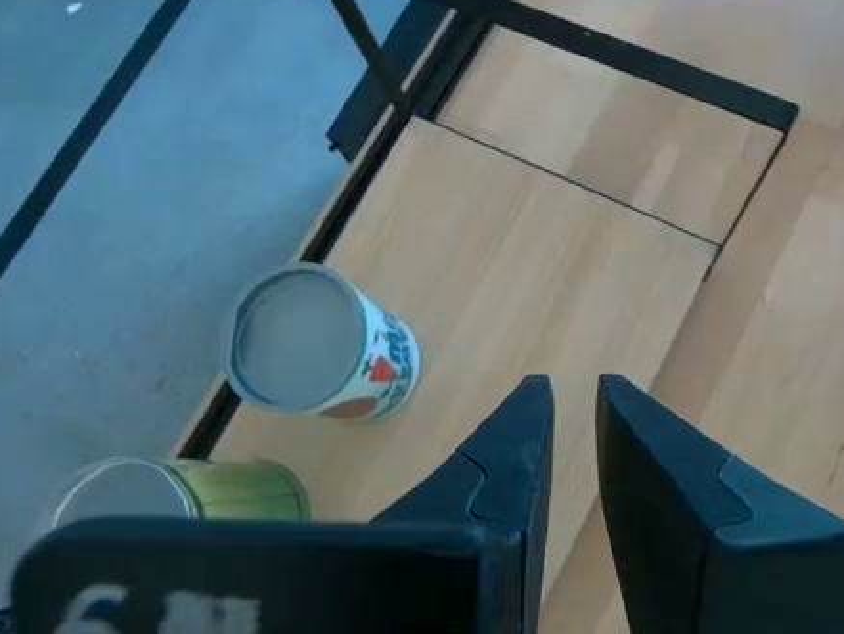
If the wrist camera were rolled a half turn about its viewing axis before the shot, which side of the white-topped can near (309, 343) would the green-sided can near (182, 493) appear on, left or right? right
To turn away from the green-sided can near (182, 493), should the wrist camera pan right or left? right
